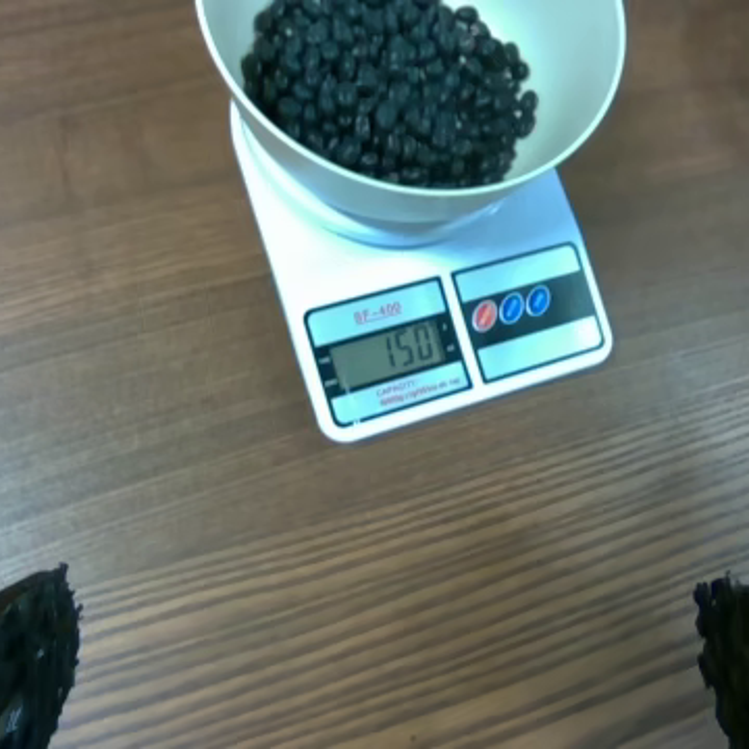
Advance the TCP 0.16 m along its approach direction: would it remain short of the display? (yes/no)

Yes

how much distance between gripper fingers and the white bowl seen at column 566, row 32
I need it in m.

0.287

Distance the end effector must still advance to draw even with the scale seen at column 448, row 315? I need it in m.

0.229

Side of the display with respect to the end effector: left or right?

left

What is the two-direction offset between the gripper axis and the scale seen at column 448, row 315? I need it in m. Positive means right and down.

(0.020, 0.042)

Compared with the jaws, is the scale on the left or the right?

right

